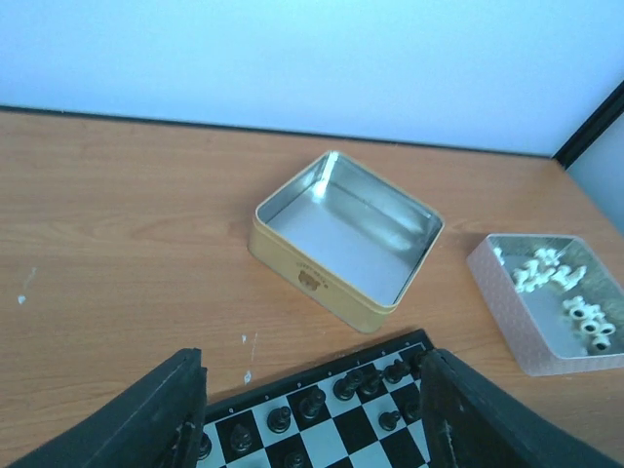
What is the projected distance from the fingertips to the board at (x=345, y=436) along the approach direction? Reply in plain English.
Roughly 15 cm.

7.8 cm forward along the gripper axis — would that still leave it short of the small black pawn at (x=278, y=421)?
Yes

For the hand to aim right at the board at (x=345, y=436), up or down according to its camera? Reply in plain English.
Down, in the image.

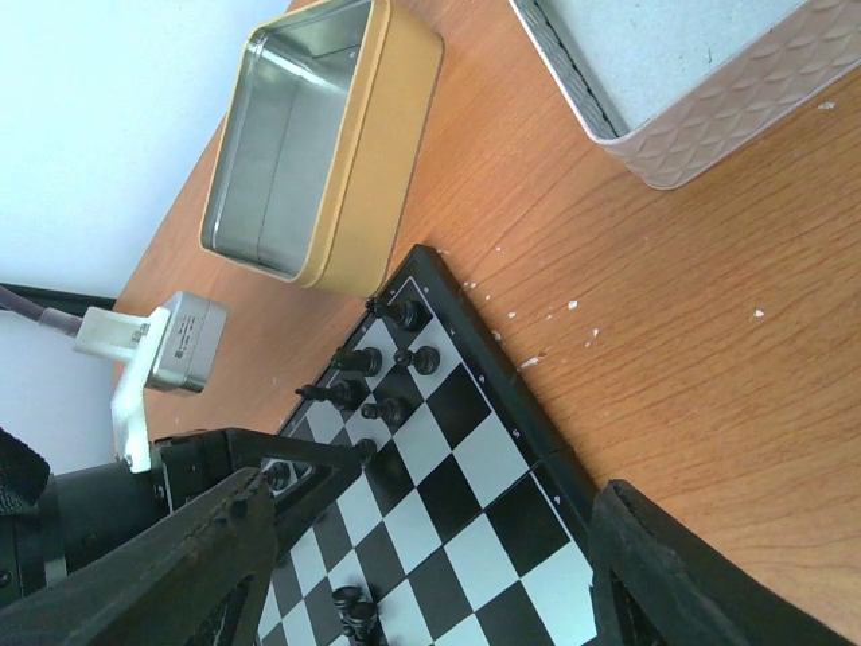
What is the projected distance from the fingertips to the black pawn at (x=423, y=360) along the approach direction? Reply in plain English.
Roughly 16 cm.

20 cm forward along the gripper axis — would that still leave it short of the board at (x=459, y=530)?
No

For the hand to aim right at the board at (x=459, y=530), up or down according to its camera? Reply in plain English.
Down, in the image.

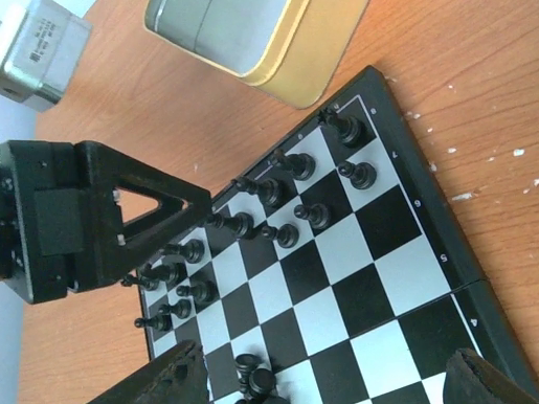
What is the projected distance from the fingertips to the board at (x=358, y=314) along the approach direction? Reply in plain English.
Roughly 11 cm.

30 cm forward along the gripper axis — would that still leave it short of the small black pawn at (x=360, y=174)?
No

